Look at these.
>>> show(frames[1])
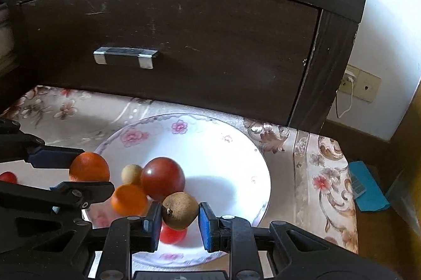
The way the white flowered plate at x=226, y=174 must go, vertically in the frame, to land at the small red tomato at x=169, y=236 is down.
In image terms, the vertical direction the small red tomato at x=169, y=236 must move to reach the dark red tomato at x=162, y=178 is up.
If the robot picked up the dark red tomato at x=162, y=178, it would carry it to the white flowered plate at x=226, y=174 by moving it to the right in the frame.
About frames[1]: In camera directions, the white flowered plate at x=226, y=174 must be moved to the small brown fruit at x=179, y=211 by 5 cm to the left, 1 cm down and 12 cm back.
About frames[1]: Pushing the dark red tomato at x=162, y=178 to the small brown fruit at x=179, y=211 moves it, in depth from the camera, closer
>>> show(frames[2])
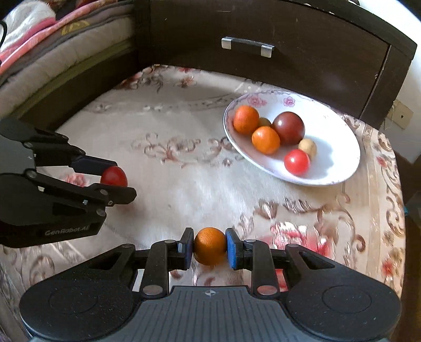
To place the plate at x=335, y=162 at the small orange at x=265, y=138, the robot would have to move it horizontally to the left in the image.
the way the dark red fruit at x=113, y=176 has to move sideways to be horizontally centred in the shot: right.
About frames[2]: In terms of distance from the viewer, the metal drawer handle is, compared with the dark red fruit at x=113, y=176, farther.
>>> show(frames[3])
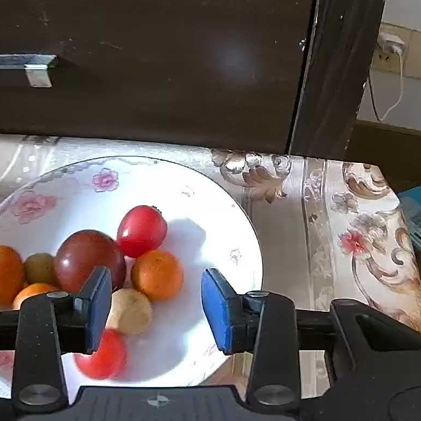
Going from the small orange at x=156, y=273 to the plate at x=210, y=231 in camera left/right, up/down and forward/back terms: 3 cm to the right, 2 cm up and 3 cm forward.
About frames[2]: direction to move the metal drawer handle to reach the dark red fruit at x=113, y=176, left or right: left
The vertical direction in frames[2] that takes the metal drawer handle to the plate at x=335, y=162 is down.
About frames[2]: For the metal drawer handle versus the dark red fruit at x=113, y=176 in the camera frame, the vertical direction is up.
